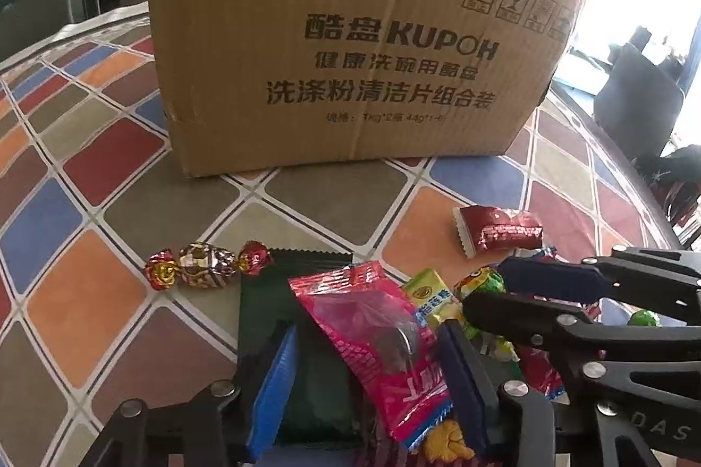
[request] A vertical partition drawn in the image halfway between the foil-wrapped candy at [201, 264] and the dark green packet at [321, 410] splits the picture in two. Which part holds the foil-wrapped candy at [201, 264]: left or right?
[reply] Left.
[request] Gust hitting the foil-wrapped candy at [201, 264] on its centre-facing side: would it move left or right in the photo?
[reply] Left.
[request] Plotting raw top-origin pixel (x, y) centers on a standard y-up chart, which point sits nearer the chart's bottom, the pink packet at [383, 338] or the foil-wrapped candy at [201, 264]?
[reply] The foil-wrapped candy.
